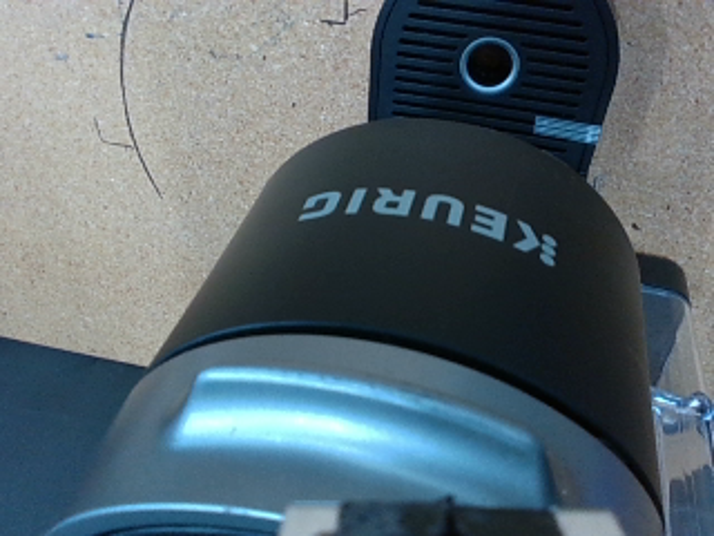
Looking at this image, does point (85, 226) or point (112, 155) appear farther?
point (85, 226)

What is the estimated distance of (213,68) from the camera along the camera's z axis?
1.330ft

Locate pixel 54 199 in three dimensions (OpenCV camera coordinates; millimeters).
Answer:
(-232, -49, 508)

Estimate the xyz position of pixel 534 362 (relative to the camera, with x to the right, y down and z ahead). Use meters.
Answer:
(0.029, 0.017, 0.120)

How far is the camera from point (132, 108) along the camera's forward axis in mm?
438

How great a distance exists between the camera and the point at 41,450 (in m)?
0.54

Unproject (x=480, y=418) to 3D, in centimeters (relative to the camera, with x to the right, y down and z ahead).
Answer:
(1.6, 2.2, 9.9)

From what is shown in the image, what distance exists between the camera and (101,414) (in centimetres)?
57.3

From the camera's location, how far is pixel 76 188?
49.4 cm

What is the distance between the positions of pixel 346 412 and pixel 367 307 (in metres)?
0.03

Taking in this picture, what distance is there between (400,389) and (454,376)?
12 millimetres

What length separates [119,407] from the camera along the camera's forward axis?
580 millimetres

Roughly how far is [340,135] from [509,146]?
4.3cm

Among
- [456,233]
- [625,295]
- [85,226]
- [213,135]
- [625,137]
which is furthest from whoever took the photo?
[85,226]

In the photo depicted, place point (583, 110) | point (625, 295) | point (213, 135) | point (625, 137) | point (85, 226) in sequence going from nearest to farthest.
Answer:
point (625, 295), point (583, 110), point (625, 137), point (213, 135), point (85, 226)

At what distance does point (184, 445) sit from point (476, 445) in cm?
4.4

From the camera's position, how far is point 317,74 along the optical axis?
39.1 centimetres

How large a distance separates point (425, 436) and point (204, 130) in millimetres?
372

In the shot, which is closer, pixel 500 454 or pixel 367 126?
pixel 500 454

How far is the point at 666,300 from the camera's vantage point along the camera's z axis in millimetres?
394

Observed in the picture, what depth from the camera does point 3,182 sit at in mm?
508

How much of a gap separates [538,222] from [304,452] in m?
0.08

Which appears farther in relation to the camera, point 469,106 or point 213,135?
point 213,135
